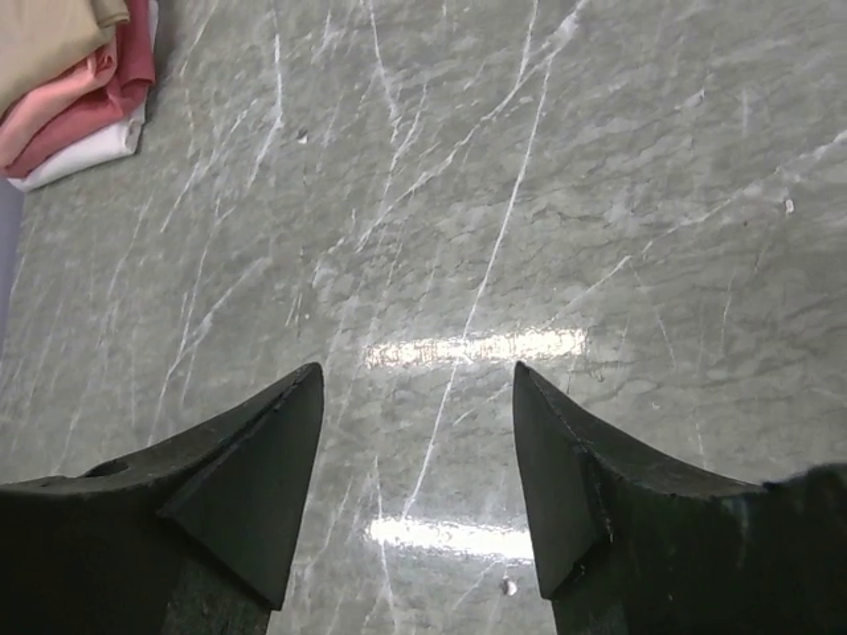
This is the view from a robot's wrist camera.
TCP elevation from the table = 7.3 inches.
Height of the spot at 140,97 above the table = 0.7 inches.
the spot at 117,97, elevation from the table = 1.5 inches.
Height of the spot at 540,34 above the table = 0.0 inches.
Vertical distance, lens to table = 12.4 inches.
